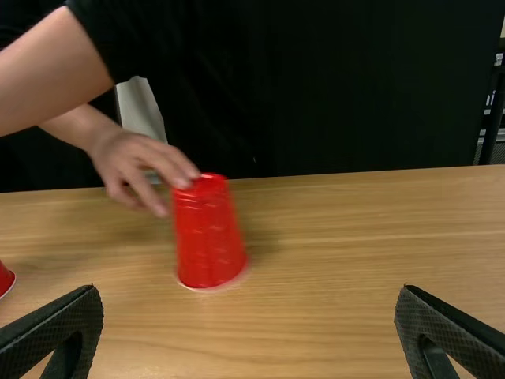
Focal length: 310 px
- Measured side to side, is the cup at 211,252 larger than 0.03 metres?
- yes
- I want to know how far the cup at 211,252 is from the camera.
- roughly 34.2 centimetres
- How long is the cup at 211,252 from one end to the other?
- roughly 13.4 centimetres
